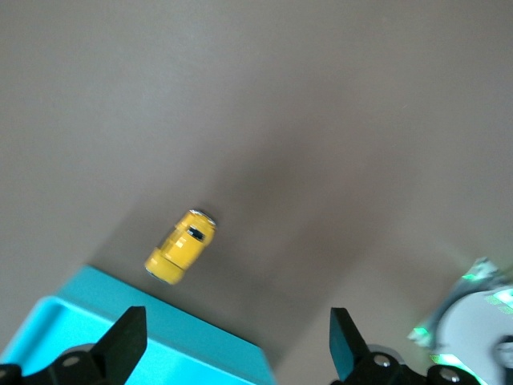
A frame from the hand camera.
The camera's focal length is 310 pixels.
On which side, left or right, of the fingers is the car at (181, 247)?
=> Left
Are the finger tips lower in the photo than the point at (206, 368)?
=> No
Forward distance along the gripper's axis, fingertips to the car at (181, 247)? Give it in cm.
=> 21.3 centimeters
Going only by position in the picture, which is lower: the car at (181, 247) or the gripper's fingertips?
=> The gripper's fingertips
